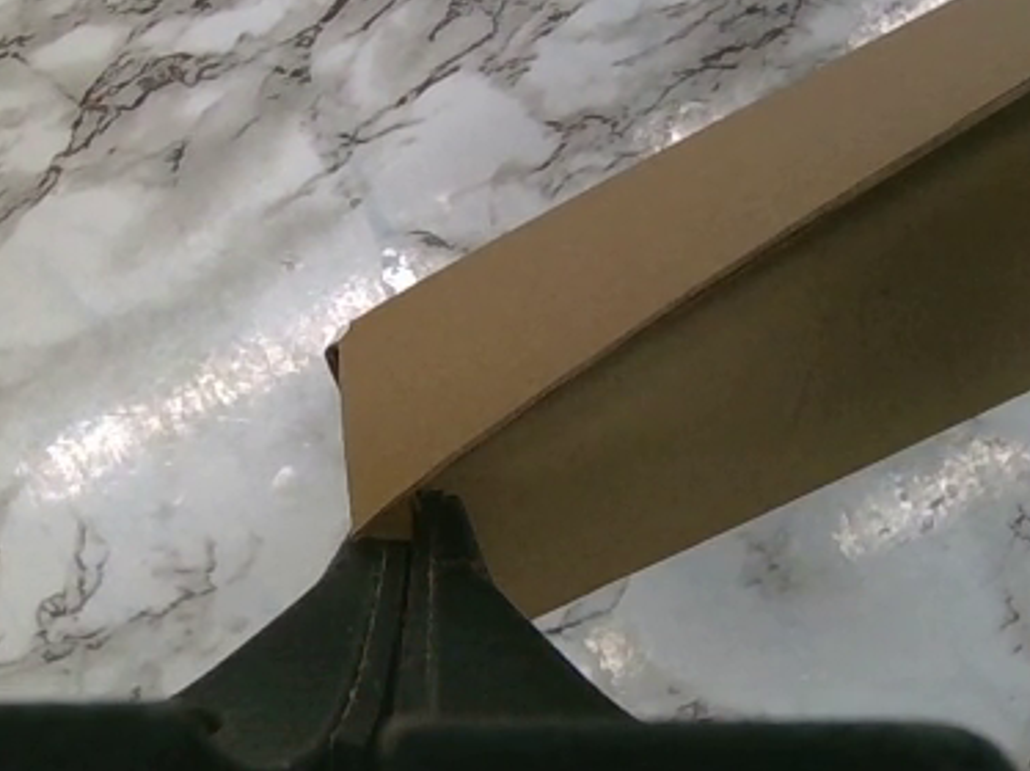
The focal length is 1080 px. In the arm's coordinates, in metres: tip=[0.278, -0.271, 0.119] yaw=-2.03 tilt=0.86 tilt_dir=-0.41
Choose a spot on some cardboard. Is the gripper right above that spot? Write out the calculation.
Cardboard: at (830, 262)
Spot straight below the gripper: (466, 459)
Offset right in the picture ≈ 0.059 m
Offset up in the picture ≈ 0.037 m
Picture right, in the arm's axes = (cos(yaw), sin(yaw)) = (cos(-2.03), sin(-2.03)) = (-0.443, -0.896)
Picture up, in the arm's axes = (-sin(yaw), cos(yaw)) = (0.896, -0.443)
Move = offset right × picture right + offset up × picture up = 0.059 × (-0.443, -0.896) + 0.037 × (0.896, -0.443) = (0.007, -0.069) m
Target = tip + move = (0.278, -0.271) + (0.007, -0.069) = (0.285, -0.340) m
Length of the move = √(0.007² + (-0.069)²) = 0.069 m
Lined up (within 0.02 m)? 0.069 ≥ 0.02, so no
